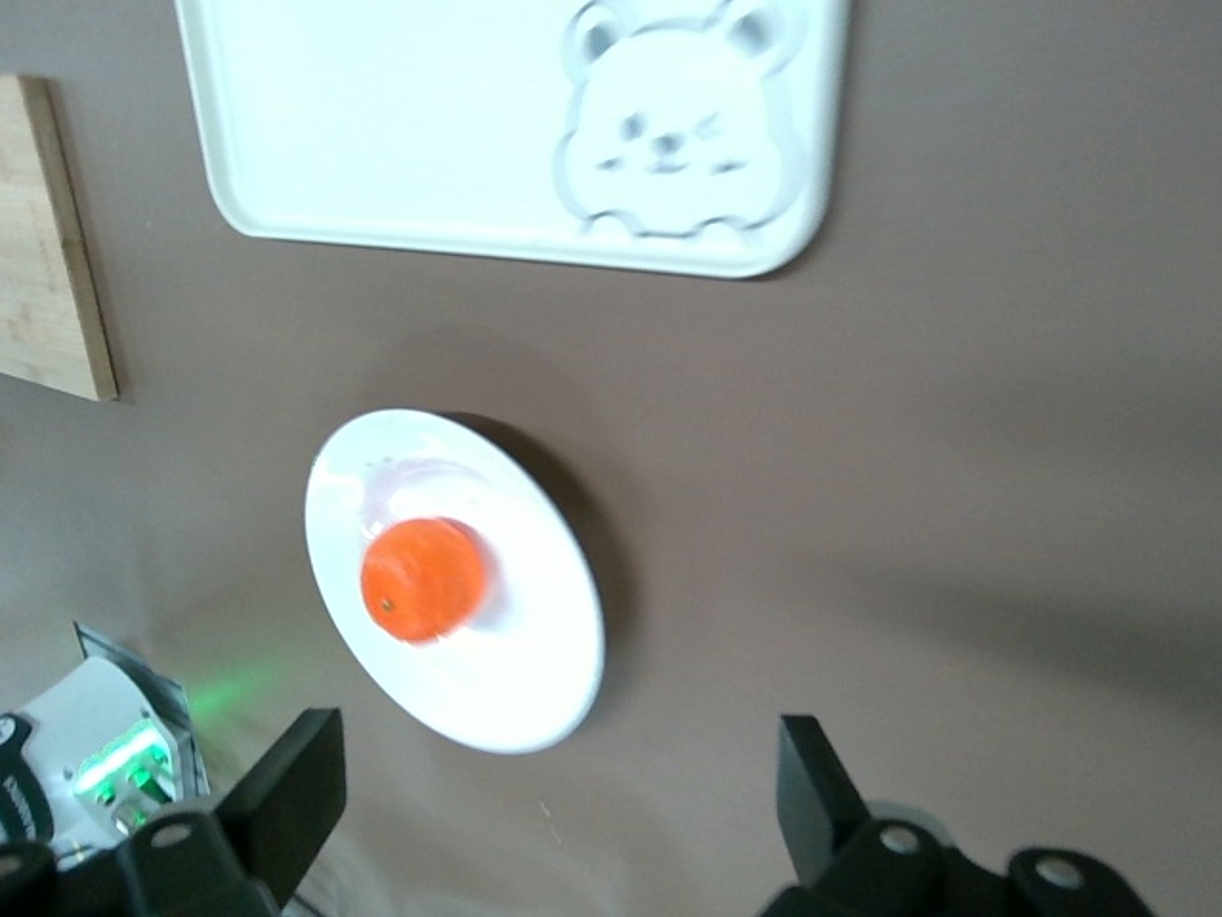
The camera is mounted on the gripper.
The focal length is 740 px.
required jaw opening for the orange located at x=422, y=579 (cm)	8
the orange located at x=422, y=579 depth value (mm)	418
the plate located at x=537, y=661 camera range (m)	0.44
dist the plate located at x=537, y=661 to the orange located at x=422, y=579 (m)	0.09
